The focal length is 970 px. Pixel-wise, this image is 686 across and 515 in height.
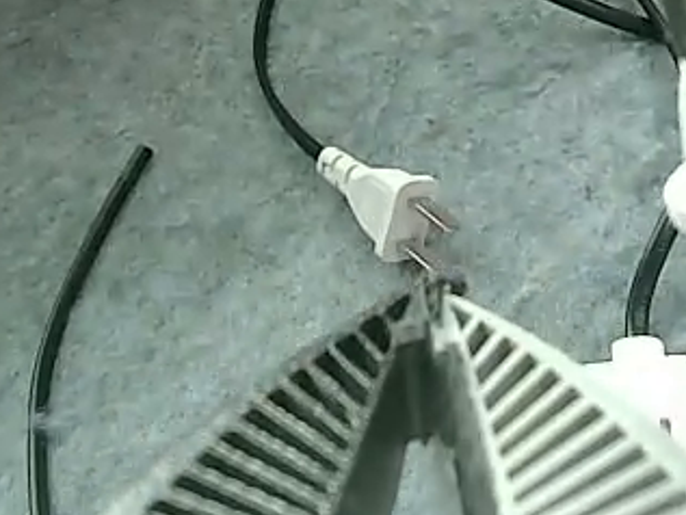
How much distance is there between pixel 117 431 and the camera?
273 mm

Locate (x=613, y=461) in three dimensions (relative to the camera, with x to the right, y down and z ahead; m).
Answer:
(0.024, 0.018, 0.088)

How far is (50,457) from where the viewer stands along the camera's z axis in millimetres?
279

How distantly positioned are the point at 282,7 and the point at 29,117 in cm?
9.7

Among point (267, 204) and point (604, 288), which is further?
point (267, 204)

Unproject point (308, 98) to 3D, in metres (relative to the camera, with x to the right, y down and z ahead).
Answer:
(-0.011, -0.050, 0.304)

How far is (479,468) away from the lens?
0.316 feet

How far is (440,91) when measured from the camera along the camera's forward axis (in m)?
0.28

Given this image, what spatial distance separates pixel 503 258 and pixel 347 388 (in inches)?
5.78

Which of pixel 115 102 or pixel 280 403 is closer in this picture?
pixel 280 403

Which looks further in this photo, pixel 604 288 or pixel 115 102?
pixel 115 102

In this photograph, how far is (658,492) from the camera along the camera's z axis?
83 millimetres

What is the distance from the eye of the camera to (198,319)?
28.1 cm

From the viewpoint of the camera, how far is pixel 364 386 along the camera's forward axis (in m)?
0.11

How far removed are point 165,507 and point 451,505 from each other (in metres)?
0.15

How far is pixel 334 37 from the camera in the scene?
0.31 m

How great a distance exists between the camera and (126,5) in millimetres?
363

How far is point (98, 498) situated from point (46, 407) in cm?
3.4

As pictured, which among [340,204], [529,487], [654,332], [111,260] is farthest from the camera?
[111,260]

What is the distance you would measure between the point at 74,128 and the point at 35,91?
0.098 ft

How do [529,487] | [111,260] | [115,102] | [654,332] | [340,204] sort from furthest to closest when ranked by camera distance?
[115,102], [111,260], [340,204], [654,332], [529,487]

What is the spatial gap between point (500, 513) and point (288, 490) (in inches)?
0.76

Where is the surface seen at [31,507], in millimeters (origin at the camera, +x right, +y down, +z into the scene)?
(-78, 63, 268)
